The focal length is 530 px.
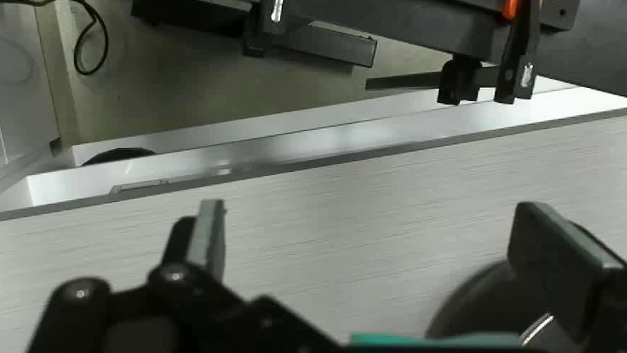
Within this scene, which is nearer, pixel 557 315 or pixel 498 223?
pixel 557 315

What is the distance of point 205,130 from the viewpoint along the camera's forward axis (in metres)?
1.313

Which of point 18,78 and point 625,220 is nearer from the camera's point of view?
point 625,220

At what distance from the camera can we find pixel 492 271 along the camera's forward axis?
1.751ft

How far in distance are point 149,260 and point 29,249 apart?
4.11 inches

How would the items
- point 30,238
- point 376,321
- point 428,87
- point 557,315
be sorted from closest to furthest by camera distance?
point 557,315
point 30,238
point 376,321
point 428,87

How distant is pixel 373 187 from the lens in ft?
1.671

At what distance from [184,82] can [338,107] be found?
431 mm

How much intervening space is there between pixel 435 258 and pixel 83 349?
1.565 ft

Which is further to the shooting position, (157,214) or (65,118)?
(65,118)

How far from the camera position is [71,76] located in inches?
53.04

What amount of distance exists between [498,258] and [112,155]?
0.847 metres

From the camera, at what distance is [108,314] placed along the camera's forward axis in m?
0.101

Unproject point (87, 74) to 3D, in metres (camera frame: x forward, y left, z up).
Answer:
(1.356, 0.605, 0.275)

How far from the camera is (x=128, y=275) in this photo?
0.472 meters

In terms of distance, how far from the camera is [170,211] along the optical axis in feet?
1.544

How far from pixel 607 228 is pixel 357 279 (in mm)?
268

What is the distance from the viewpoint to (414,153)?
1.683ft

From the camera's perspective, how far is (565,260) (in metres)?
0.138

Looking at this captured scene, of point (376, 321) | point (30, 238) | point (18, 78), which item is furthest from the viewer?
point (18, 78)

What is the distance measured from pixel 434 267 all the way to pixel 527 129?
0.540 ft

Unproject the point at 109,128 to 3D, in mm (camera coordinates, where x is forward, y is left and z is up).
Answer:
(1396, 561, 132)

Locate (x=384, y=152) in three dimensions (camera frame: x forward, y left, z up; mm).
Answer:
(516, -68, 24)
